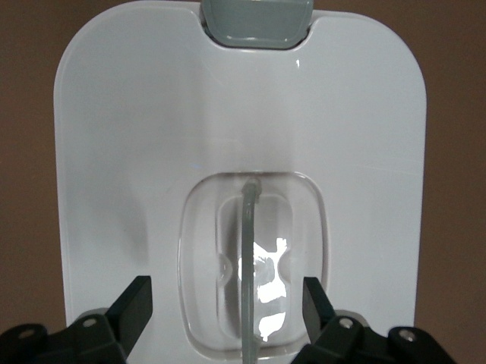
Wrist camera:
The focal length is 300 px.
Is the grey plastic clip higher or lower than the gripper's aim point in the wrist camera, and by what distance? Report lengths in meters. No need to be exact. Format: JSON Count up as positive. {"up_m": 0.15}
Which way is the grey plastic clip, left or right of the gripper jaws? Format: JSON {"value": "right"}
